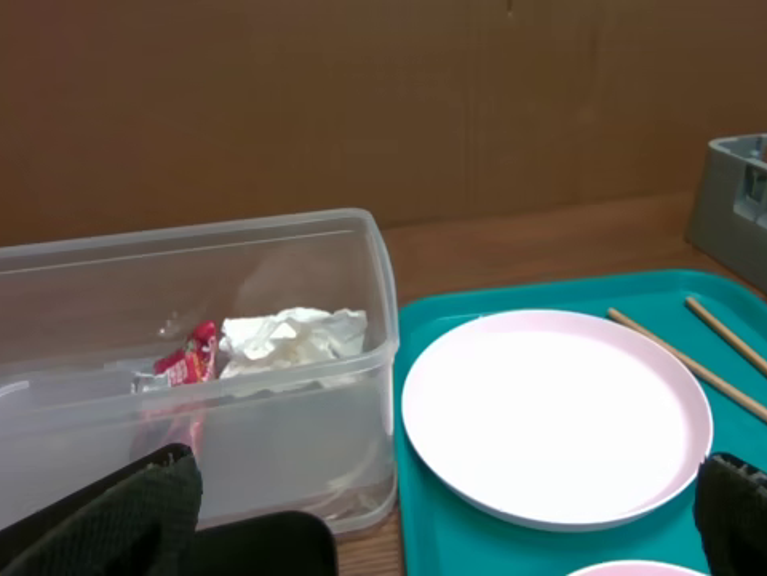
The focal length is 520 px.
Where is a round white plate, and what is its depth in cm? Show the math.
Pixel: (556, 415)
Opposite edges: (403, 420), (711, 420)
Size in pixels = 711 - 403 = 308 px
Physical size ≈ 18.3 cm
Distance from the camera = focal length * physical size / size in pixels = 520 * 18.3 / 308 = 30.9 cm
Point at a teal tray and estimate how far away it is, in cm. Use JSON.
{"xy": [460, 543], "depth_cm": 26.5}
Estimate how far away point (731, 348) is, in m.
0.39
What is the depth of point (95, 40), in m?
0.47
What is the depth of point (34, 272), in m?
0.35
